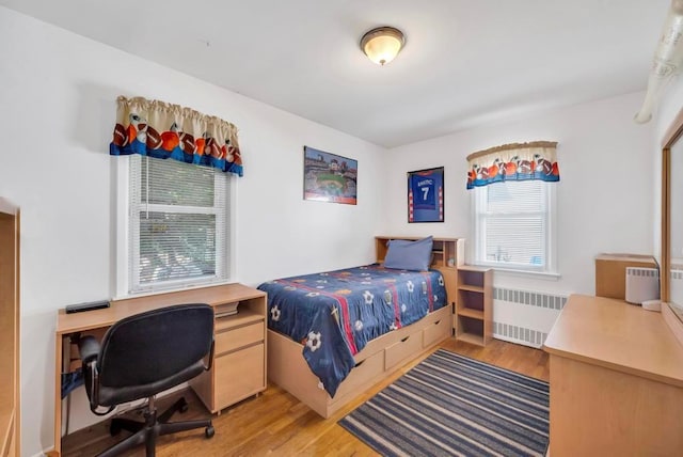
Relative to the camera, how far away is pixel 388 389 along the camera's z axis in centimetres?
223

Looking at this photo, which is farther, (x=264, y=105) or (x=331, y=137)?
(x=331, y=137)

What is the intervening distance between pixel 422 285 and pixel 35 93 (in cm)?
326

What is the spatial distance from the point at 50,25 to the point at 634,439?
350 cm

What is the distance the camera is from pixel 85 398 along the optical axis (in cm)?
181

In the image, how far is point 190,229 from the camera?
235 centimetres

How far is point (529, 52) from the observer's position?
194 cm

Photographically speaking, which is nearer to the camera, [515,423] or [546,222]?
[515,423]

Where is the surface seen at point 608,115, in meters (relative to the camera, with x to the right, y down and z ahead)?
(2.50, -1.05, 2.62)

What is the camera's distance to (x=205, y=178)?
2.42 m

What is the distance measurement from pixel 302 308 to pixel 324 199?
160 cm

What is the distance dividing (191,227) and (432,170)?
9.83ft

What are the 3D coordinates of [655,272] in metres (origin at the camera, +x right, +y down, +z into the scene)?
(1.99, 0.28, 1.77)

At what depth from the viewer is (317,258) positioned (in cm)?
332

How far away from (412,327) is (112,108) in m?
3.00

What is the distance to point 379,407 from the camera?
6.57ft

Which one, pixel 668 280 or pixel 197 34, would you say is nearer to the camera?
pixel 668 280

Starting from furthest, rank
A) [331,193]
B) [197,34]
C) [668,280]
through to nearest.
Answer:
[331,193]
[197,34]
[668,280]

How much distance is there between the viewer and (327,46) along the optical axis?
1.90 metres

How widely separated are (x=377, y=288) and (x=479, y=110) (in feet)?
6.99

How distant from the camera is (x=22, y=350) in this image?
158 cm

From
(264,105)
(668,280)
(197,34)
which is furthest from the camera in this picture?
(264,105)

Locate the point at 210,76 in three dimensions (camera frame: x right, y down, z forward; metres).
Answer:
(-1.08, -1.25, 2.30)
